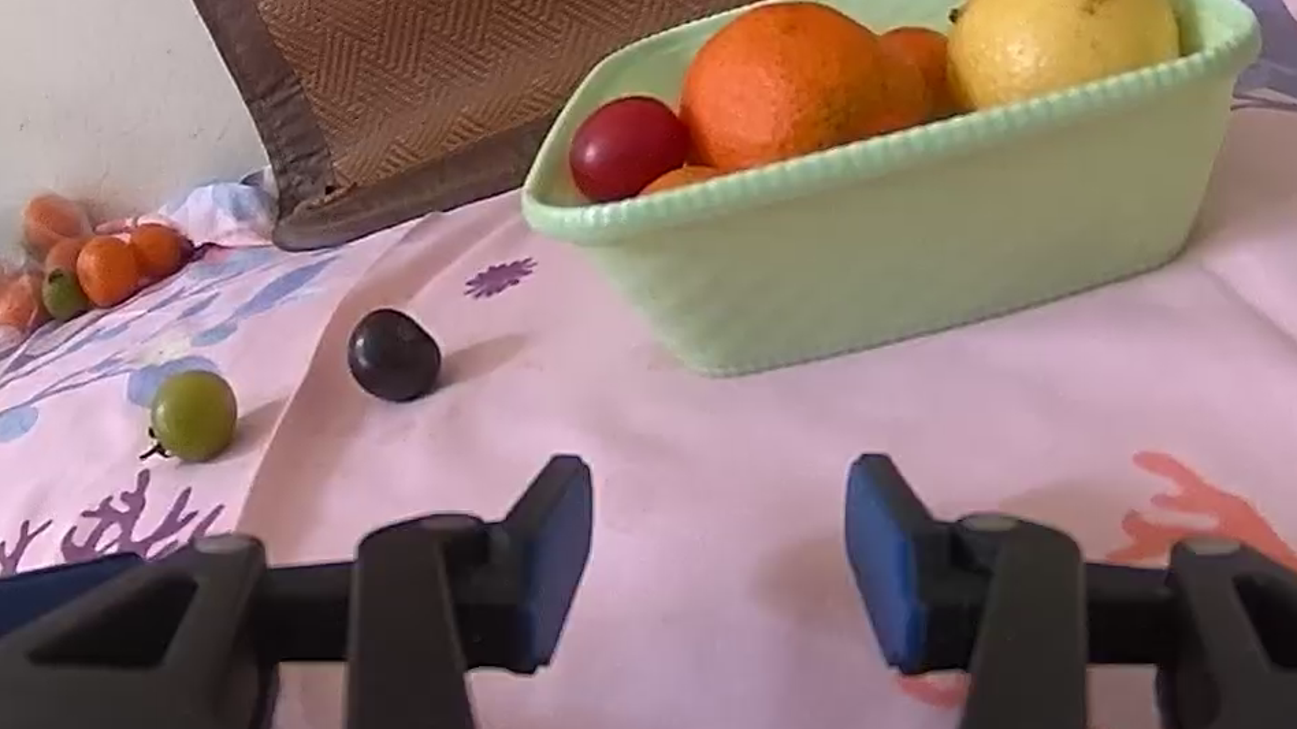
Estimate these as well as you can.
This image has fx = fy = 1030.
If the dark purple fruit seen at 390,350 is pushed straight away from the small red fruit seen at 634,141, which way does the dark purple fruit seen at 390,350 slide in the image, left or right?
left
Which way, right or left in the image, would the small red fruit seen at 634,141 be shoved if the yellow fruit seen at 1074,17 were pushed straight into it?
left
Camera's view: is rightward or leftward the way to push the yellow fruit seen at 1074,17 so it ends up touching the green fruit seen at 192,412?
leftward
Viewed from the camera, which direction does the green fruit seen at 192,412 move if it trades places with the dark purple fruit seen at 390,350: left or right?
right
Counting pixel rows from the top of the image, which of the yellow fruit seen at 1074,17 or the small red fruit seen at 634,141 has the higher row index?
the small red fruit
